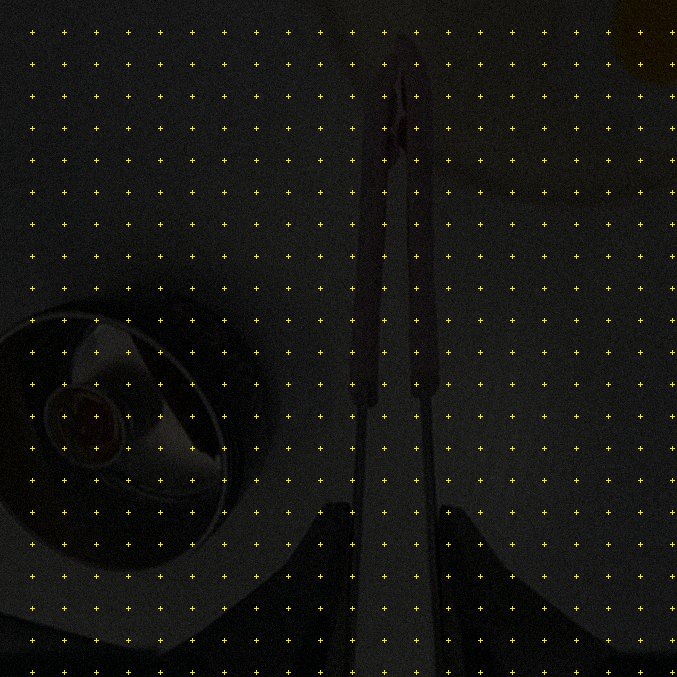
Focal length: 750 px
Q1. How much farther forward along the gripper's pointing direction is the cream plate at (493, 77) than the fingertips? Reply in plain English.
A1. Moving straight along its axis, the tool tip reaches the level of the cream plate at (493, 77) after 0.207 m.

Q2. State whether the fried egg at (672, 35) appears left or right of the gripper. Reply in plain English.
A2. To grasp the fried egg at (672, 35), the jaws have to slide right.

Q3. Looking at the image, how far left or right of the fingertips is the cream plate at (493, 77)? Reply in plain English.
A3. In the left-right direction, the cream plate at (493, 77) is displaced from the claw by 0.037 m right.

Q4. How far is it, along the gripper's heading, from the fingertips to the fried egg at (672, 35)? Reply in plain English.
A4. The remaining forward travel before the fingers are even with the fried egg at (672, 35) is 0.197 m.

